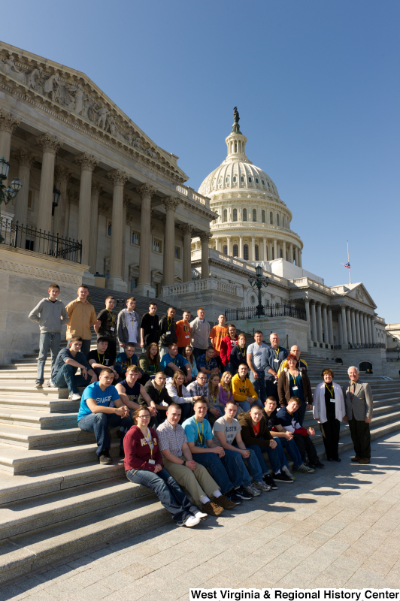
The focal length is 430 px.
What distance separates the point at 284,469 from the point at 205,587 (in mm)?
3991

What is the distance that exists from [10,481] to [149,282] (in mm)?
25330

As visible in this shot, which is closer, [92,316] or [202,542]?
[202,542]

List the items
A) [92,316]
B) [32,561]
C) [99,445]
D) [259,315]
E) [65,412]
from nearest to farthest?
[32,561] → [99,445] → [65,412] → [92,316] → [259,315]

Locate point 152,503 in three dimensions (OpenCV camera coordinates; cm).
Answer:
(-65, 276, 580)

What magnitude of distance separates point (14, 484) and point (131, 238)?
106 ft

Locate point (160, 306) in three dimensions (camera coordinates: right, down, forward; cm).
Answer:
(-232, 38, 2506)

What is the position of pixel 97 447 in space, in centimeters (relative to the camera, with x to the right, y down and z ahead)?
(-155, 222, 645)

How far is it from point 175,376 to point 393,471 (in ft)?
15.5

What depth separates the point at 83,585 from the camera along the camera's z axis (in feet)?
12.9

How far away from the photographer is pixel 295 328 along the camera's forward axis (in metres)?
24.5

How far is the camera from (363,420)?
9242 millimetres

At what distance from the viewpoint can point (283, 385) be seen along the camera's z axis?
29.8 ft

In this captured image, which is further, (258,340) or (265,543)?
(258,340)

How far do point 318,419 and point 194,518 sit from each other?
15.8 feet

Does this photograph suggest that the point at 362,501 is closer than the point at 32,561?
No

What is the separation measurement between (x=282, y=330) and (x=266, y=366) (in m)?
13.8

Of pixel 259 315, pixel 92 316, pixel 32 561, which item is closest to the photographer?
pixel 32 561

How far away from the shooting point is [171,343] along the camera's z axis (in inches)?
402

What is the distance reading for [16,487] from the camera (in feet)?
16.4

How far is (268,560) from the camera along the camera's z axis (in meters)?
4.48

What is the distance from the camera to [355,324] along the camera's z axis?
78812 millimetres

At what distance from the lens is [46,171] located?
24.3 m
